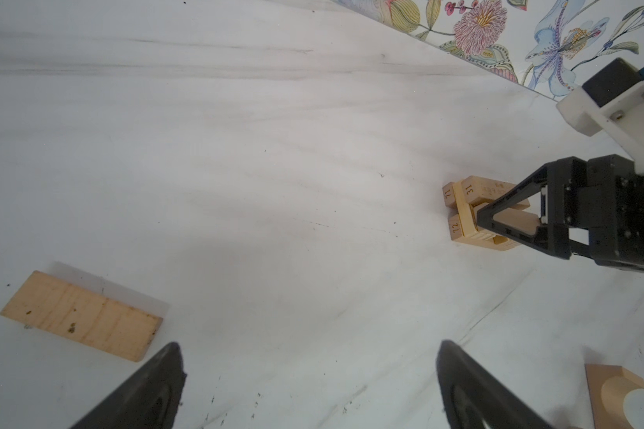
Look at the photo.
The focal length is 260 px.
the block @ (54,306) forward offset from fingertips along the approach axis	5 cm.
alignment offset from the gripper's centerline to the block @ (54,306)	15 cm left, 3 cm down.
